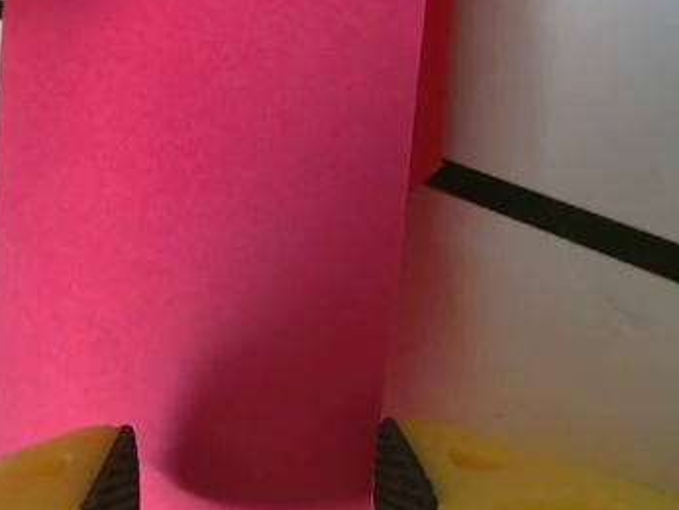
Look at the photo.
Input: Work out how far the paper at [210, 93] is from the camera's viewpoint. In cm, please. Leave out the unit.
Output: 10.7
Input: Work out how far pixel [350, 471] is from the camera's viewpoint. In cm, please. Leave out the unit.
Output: 10.8
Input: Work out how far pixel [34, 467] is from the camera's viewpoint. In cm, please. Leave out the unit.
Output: 7.7
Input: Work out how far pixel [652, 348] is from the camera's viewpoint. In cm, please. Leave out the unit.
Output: 8.5
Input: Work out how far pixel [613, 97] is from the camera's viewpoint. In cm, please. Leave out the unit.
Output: 8.0
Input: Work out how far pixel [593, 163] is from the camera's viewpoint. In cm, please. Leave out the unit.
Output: 8.3
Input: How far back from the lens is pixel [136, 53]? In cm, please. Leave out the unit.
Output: 11.2
